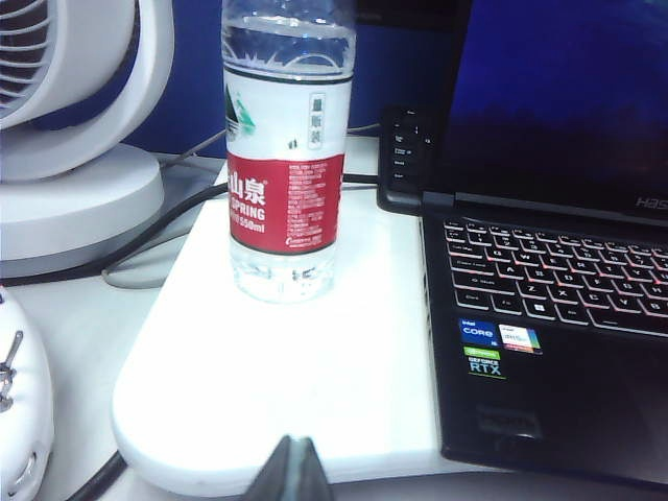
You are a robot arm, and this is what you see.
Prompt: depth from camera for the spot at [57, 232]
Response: Roughly 13.6 in from the viewpoint.

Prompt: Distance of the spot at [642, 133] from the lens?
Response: About 13.5 in from the camera.

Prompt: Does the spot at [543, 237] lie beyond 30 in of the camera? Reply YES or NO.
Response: NO

